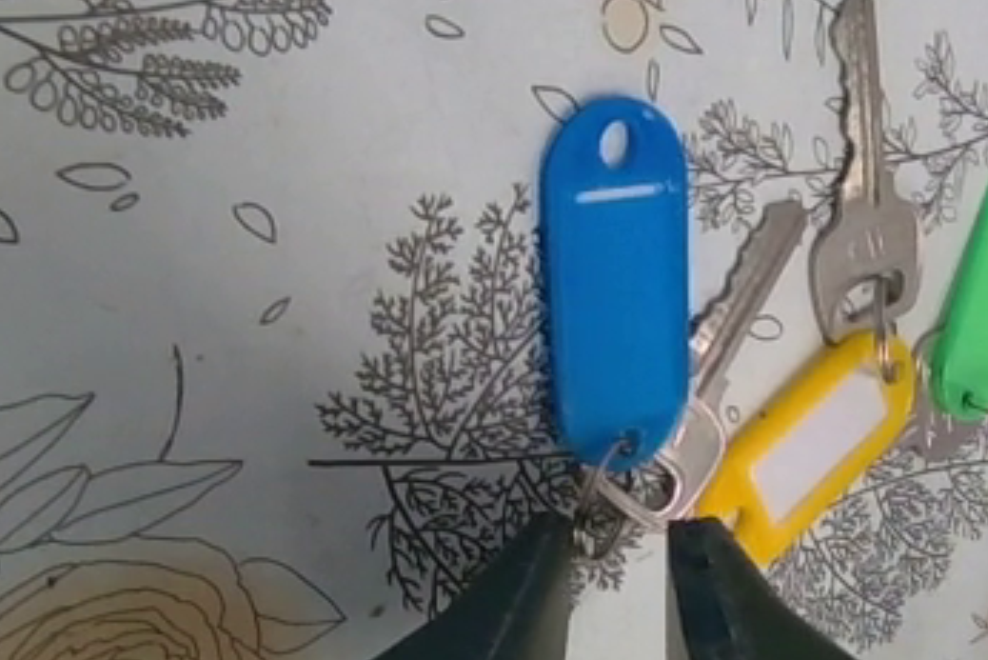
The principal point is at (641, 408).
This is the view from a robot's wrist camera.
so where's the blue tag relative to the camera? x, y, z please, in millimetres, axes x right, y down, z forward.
(-3, -29, 139)
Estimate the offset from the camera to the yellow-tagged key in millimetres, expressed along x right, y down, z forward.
(32, 2, 180)
